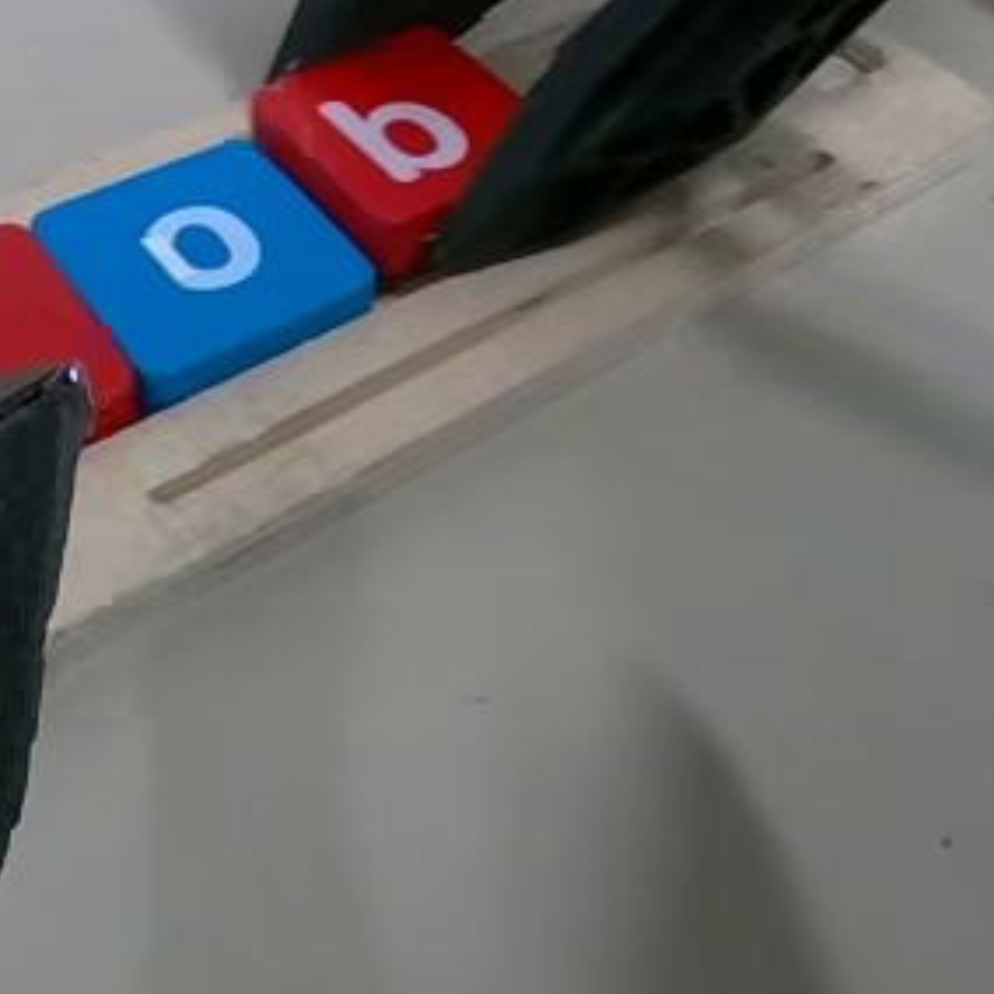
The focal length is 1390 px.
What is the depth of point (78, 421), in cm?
10.5
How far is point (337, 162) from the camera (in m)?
0.177
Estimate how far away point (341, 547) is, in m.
0.152
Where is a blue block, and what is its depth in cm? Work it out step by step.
Location: (204, 257)
Endpoints: (100, 311), (316, 210)
Apparent span = sqrt((316 - 100)^2 + (311 - 210)^2) = 238 px
True span ≈ 3.0 cm
Distance from the camera = focal length * true span / apparent span = 1390 * 3.0 / 238 = 17.5 cm
